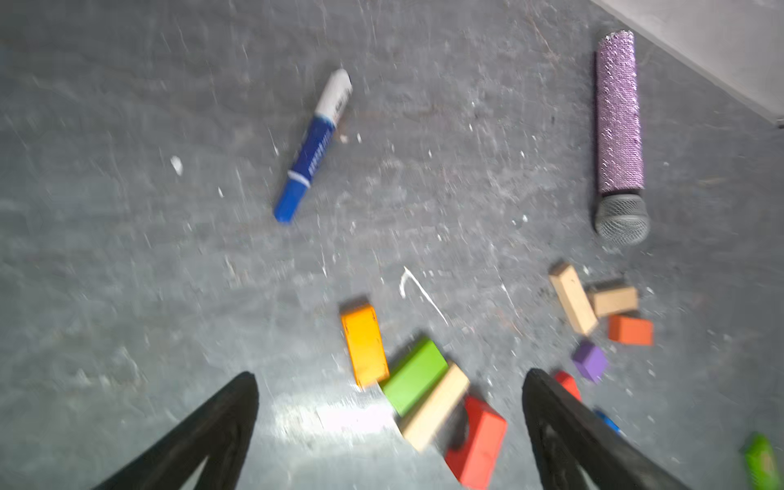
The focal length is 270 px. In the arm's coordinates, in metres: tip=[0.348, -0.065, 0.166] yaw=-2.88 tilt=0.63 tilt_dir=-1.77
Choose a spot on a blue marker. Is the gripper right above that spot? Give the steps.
Blue marker: pixel (313, 143)
Spot straight below the gripper: (333, 310)
Error right in the picture ≈ -0.020 m
Error up in the picture ≈ 0.130 m
Picture right, in the arm's axes = (cos(yaw), sin(yaw)) = (cos(-2.88), sin(-2.88)) = (-0.966, -0.259)
Picture up, in the arm's axes = (-sin(yaw), cos(yaw)) = (0.259, -0.966)
Move = error right * picture right + error up * picture up = -0.020 * (-0.966, -0.259) + 0.130 * (0.259, -0.966) = (0.053, -0.120) m
Goal = tip + move = (0.348, -0.065) + (0.053, -0.120) = (0.401, -0.185) m
Length of the move = sqrt(0.053^2 + (-0.120)^2) = 0.131 m
Lined up (within 0.02 m)? 0.131 >= 0.02, so no
